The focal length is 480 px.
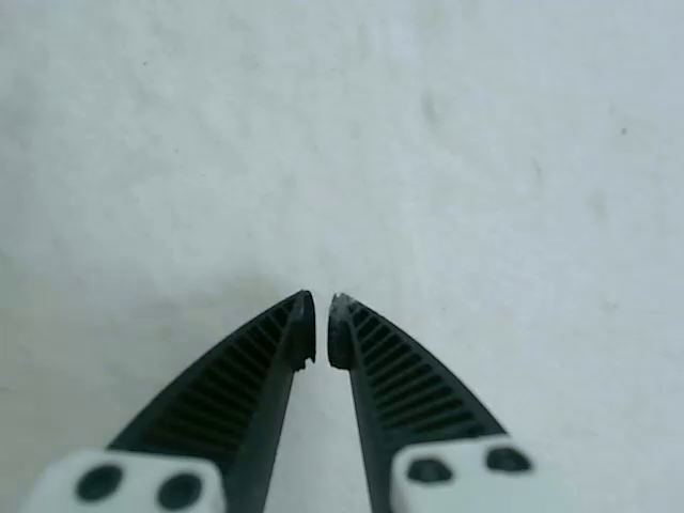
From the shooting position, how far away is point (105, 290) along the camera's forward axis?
15.4cm

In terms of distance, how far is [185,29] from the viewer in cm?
17.3

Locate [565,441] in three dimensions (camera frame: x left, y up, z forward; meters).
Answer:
(-0.080, -0.069, 0.181)

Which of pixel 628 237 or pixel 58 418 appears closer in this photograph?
pixel 58 418

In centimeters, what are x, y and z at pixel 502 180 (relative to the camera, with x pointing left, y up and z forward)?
(-5.9, 3.0, 19.1)

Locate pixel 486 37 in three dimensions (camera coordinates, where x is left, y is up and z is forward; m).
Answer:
(-0.055, 0.090, 0.199)

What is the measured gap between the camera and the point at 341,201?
0.18 metres

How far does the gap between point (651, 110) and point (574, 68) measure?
0.04 meters

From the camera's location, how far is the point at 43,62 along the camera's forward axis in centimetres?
16.0

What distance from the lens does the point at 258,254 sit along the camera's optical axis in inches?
6.54

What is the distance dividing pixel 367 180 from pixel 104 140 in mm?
90

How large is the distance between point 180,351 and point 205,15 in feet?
0.39

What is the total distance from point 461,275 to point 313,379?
0.219 feet

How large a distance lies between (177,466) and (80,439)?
9.3cm

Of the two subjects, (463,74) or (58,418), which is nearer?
(58,418)

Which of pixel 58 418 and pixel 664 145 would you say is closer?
pixel 58 418

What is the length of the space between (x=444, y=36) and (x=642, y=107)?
0.09 meters

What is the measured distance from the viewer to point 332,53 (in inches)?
7.23

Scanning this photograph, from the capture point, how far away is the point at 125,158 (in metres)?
0.16

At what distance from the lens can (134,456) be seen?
78mm

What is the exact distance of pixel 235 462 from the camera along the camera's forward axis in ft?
0.27
